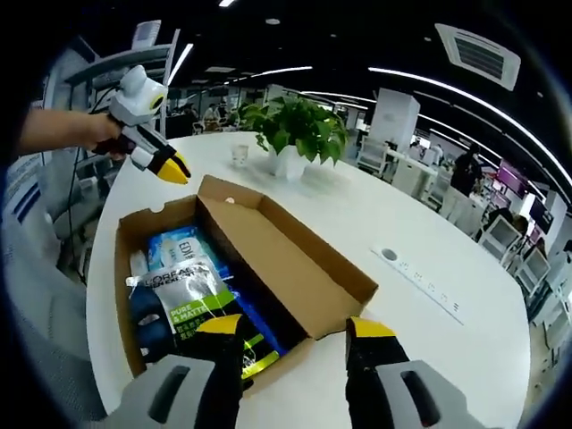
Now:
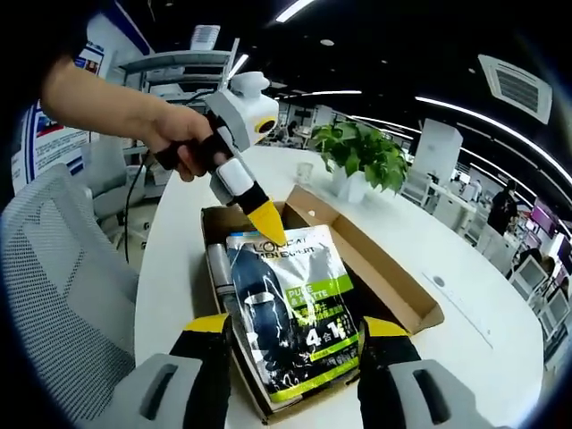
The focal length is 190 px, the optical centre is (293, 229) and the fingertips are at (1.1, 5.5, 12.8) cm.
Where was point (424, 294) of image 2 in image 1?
[361, 276]
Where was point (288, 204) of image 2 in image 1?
[198, 196]
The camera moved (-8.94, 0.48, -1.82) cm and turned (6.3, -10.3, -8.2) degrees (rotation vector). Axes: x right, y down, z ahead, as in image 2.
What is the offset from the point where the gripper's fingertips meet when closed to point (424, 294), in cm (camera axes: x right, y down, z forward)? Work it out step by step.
In image 1: (361, 276)
Lens distortion: too large to triangulate
Depth by eye ~ 25.4 cm
Right of the camera ~ 22.3 cm
Down from the camera ~ 11.1 cm
Offset = (right, down, depth) - fingertips = (22.3, 11.1, 25.4) - (1.1, 5.5, 12.8) = (21.2, 5.6, 12.6) cm
Would the fingertips close on that exact spot? no
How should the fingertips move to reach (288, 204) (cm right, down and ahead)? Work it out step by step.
In image 1: (198, 196)
Lens distortion: too large to triangulate
Depth by eye ~ 33.6 cm
Right of the camera = (x - centre x) * depth / focal length = (288 - 293) * 33.6 / 190 = -0.9 cm
Down from the camera = (y - centre y) * depth / focal length = (204 - 229) * 33.6 / 190 = -4.4 cm
Offset = (right, down, depth) - fingertips = (-0.9, -4.4, 33.6) - (1.1, 5.5, 12.8) = (-2.0, -9.9, 20.8) cm
Would the fingertips close on that exact spot? no
